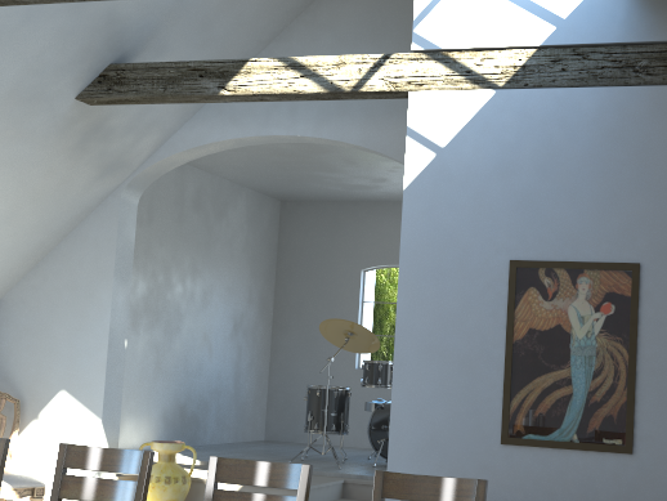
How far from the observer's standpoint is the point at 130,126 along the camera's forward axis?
843 cm

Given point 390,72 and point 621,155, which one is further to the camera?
point 390,72

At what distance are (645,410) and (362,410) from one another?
24.8 feet

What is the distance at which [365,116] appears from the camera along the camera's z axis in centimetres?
832

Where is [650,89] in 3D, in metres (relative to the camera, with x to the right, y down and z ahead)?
(1.78, -0.90, 6.32)

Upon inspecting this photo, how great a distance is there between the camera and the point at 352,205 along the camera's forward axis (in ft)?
45.5

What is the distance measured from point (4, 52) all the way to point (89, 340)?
274 cm

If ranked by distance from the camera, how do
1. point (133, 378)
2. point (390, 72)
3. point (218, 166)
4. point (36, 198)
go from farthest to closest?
point (218, 166)
point (133, 378)
point (36, 198)
point (390, 72)

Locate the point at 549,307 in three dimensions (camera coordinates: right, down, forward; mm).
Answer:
(1217, 320, 6381)

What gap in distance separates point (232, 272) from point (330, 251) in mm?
1417

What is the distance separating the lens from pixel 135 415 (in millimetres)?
11195

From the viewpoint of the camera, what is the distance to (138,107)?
8292 mm

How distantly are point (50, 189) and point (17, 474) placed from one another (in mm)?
2099

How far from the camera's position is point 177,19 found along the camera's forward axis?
773 cm

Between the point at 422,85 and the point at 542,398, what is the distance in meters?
1.99

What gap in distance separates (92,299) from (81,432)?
3.35 feet

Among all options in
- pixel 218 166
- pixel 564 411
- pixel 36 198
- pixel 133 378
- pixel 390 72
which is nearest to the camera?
pixel 564 411

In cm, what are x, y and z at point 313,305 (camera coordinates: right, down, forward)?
(-24, 67, 1389)

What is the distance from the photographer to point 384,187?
1265cm

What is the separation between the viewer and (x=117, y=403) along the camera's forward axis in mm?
9017

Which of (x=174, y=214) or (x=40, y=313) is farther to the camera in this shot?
(x=174, y=214)

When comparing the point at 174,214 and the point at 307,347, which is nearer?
the point at 174,214

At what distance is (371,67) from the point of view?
699cm
